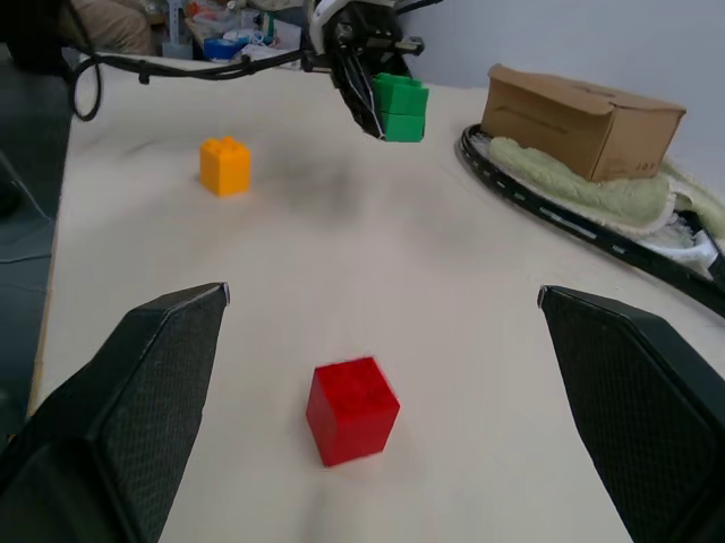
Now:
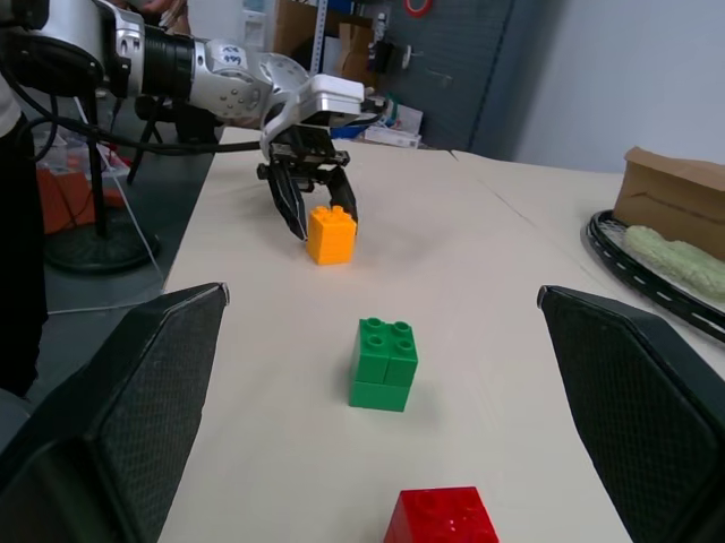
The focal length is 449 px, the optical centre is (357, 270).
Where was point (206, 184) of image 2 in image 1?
[76, 118]
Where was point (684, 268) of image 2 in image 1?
[534, 171]
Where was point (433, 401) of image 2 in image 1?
[338, 301]
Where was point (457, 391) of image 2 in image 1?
[357, 292]
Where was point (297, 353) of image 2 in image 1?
[213, 277]
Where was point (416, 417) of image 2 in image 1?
[326, 317]
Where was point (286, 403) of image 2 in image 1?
hidden
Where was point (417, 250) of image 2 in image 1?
[310, 173]
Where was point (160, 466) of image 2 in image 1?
on the gripper
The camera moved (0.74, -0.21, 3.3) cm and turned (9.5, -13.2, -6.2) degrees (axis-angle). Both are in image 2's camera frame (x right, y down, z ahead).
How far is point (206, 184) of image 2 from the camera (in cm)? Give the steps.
Match in image 1: (76, 118)
Lens distortion: small
Without the rotation = (76, 118) rotated by (-9.5, 13.2, 6.2) degrees = (223, 188)
Parallax in x = 223 − 206 = 17 px
Pixels from centre = 223 − 357 = -134 px
Depth = (focal length × move right − pixels from centre × move ahead) / parallax = (449 × 0.74 − (-134) × 3.3) / 17 = (332.26 − (-442.2)) / 17 = 774.46 / 17 = 45.6 cm
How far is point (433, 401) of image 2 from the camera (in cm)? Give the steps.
Match in image 1: (338, 301)
Lens distortion: small
Without the rotation = (338, 301) rotated by (-9.5, 13.2, 6.2) degrees = (436, 382)
Parallax in y = 382 − 401 = -19 px
Pixels from centre = 382 − 270 = 112 px
Depth = (focal length × move down − pixels from centre × move ahead) / parallax = (449 × (-0.21) − 112 × 3.3) / (-19) = (-94.29 − 369.6) / (-19) = -463.89 / (-19) = 24.4 cm
